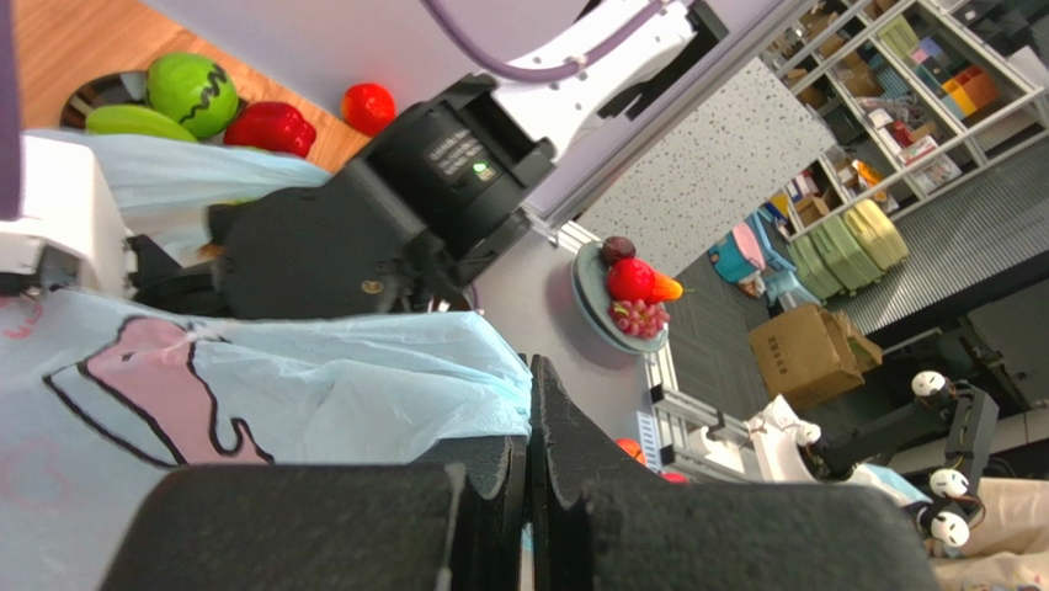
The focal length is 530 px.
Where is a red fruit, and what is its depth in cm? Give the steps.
Location: (369, 110)
Endpoints: (350, 124), (386, 89)
Span in the image = √((386 - 350)² + (124 - 89)²) = 50 px
True span ≈ 7.2 cm
Distance = focal length × true span / span in the image = 530 × 7.2 / 50 = 76.3 cm
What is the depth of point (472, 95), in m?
0.26
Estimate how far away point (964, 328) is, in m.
3.90
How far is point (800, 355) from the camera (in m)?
3.23
